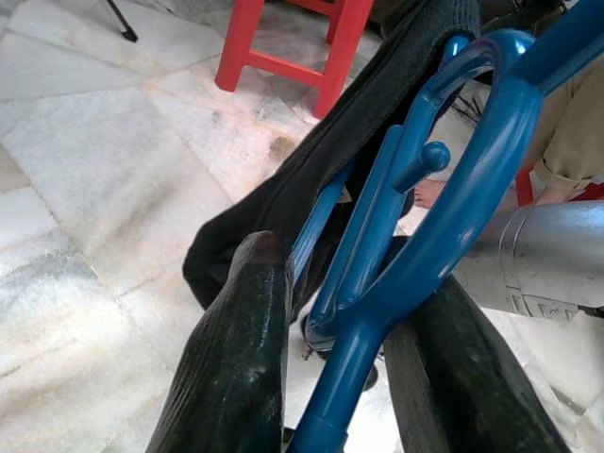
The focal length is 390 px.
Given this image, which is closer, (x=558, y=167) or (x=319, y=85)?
(x=558, y=167)

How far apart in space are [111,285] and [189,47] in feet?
2.220

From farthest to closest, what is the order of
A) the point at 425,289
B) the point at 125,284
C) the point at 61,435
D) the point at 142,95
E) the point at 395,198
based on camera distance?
the point at 142,95
the point at 125,284
the point at 61,435
the point at 395,198
the point at 425,289

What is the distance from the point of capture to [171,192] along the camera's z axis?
839mm

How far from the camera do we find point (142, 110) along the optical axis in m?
0.902

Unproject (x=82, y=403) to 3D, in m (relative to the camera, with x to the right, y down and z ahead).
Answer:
(-0.369, 0.294, 0.626)

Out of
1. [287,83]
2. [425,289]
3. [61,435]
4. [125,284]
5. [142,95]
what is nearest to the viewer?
[425,289]

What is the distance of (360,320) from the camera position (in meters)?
0.070

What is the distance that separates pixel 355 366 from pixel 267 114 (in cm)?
101.4

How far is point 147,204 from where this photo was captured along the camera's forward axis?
809 millimetres

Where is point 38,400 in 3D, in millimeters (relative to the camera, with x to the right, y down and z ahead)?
(-429, 280, 607)

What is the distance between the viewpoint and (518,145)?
2.50 inches

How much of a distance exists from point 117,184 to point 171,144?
0.515 ft

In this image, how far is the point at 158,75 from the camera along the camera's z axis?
3.140 feet

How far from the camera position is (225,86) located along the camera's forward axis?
3.283 ft

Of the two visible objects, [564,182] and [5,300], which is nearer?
[5,300]

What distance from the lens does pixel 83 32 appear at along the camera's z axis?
37.07 inches

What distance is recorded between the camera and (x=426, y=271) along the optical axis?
63 mm

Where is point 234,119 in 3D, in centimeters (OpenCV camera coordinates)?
(-18.2, -27.6, 97.9)

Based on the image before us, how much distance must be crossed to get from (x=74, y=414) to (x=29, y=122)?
0.603 meters

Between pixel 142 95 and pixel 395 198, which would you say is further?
pixel 142 95

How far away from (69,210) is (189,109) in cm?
37.1
